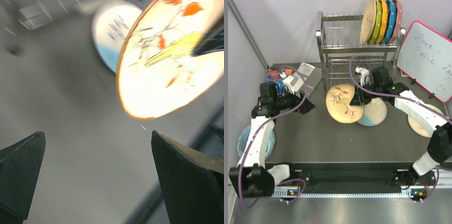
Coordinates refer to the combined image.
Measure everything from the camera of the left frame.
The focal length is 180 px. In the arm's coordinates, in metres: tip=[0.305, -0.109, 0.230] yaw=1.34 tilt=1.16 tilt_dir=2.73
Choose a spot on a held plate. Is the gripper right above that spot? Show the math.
Held plate: pixel (168, 60)
Where the gripper would land: (56, 149)
Error right in the picture ≈ 0.110 m
Error up in the picture ≈ 0.105 m
Picture right, in the arm's axes = (cos(yaw), sin(yaw)) = (cos(1.34), sin(1.34)) = (0.229, 0.973)
Picture up, in the arm's axes = (-sin(yaw), cos(yaw)) = (-0.973, 0.229)
Move = error right × picture right + error up × picture up = 0.110 × (0.229, 0.973) + 0.105 × (-0.973, 0.229) = (-0.077, 0.131) m
New position = tip + move = (0.305, -0.109) + (-0.077, 0.131) = (0.228, 0.022) m
Length of the move = √((-0.077)² + 0.131²) = 0.152 m
Lined up (within 0.02 m)? 0.152 ≥ 0.02, so no
